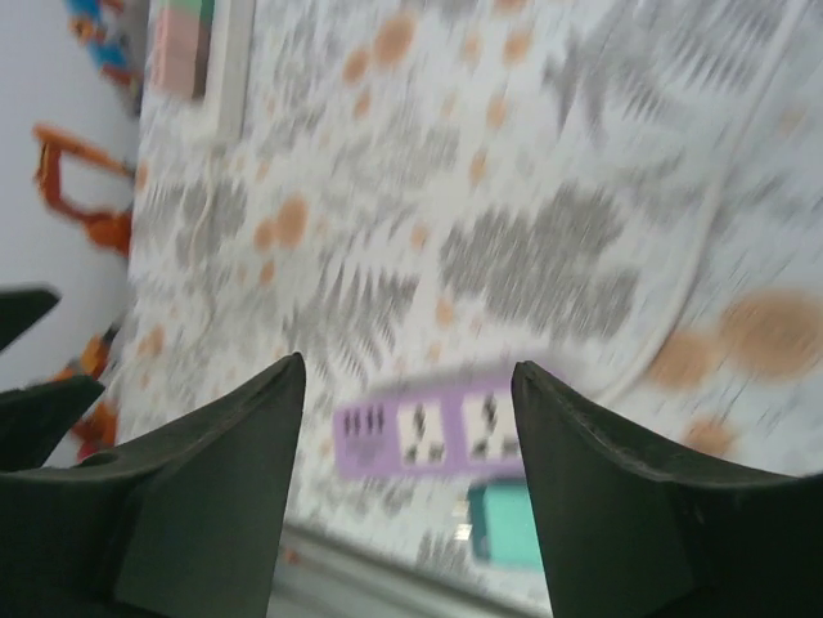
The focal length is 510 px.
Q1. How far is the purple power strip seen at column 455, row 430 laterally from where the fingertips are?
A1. Right by 1.0 inches

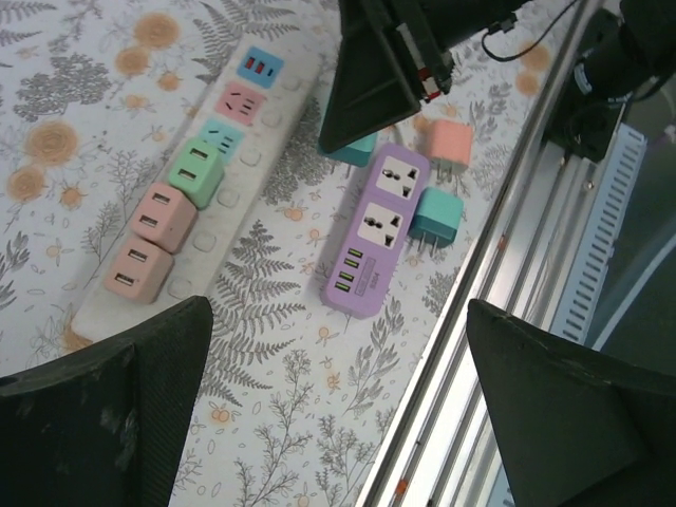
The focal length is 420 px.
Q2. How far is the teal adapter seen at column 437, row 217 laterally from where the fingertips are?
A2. Right by 3.6 inches

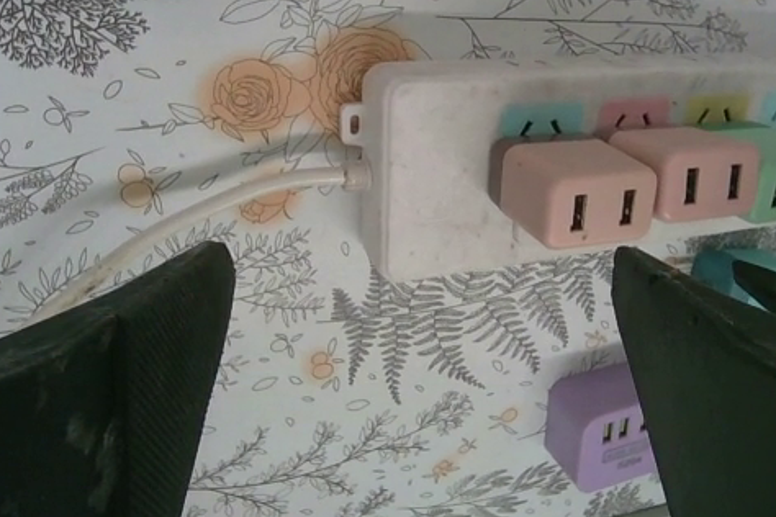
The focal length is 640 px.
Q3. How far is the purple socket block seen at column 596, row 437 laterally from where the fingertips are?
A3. Right by 3.4 inches

